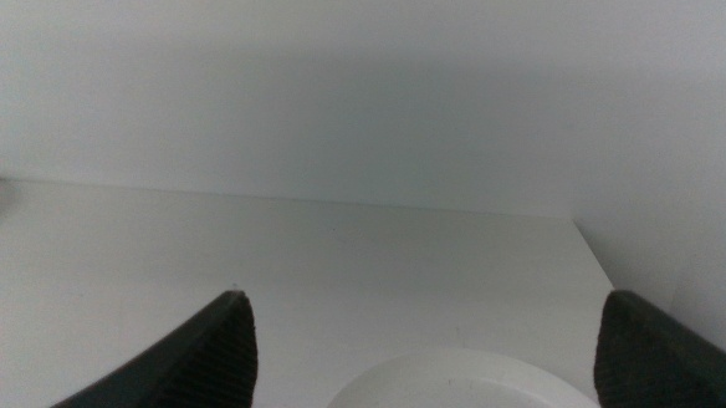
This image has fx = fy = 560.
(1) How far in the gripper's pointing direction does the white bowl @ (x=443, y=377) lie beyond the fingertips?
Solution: Around 8.6 inches to go.
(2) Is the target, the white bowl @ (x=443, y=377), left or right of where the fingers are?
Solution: From what I can see, right.
